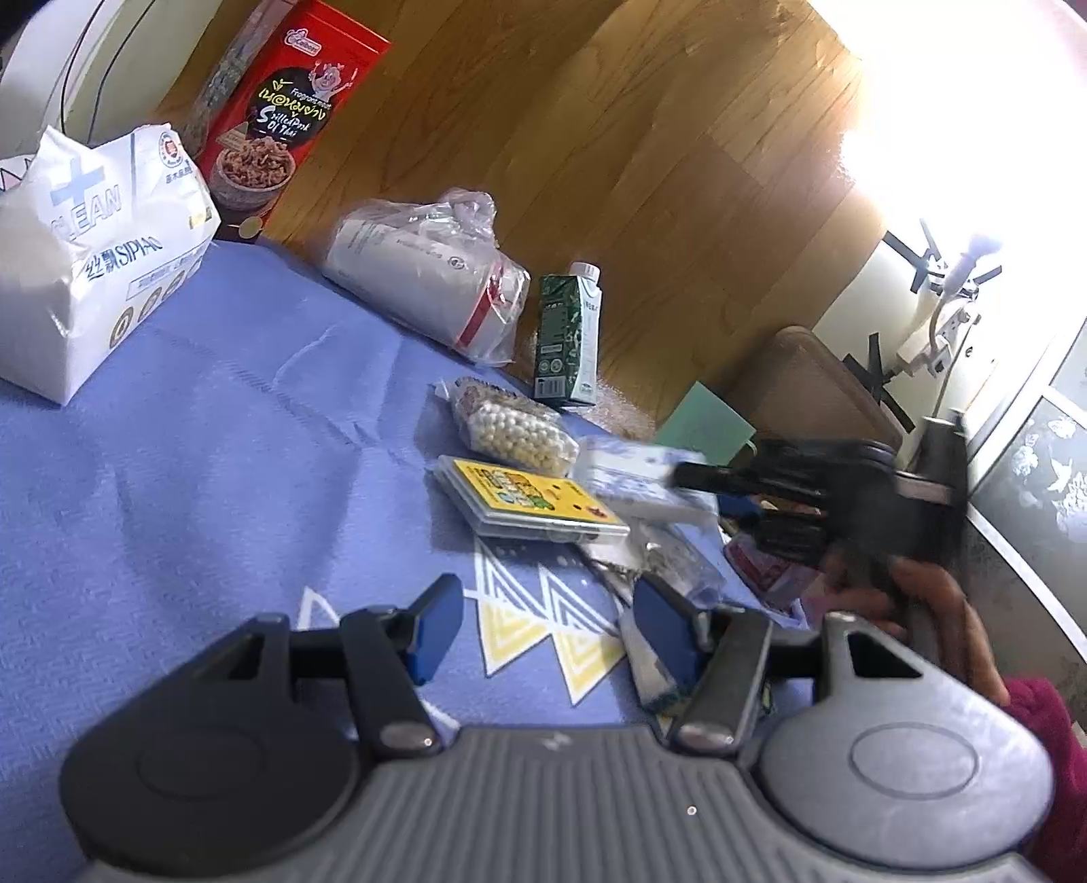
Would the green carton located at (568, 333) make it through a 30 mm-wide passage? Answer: no
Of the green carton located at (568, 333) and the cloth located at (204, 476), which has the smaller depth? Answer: the cloth
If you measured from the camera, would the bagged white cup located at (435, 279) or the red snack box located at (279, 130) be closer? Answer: the red snack box
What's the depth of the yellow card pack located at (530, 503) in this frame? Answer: 237 mm
